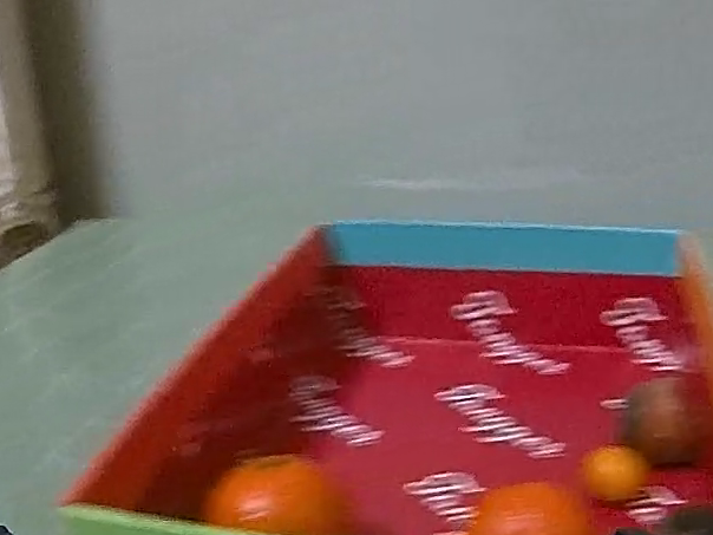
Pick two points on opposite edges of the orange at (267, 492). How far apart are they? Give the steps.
Physical size ≈ 3.8 cm
Endpoints: (213, 485), (346, 503)
Apparent size = √((346 − 213)² + (503 − 485)²) = 134 px
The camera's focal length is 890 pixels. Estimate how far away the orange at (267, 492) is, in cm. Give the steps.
Distance from the camera = focal length × physical size ÷ apparent size = 890 × 3.8 ÷ 134 = 25.2 cm
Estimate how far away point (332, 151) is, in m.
0.66
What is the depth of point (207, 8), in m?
0.65
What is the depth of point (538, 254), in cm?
38.2
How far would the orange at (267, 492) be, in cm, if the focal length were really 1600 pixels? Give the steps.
Distance from the camera = focal length × physical size ÷ apparent size = 1600 × 3.8 ÷ 134 = 45.4 cm
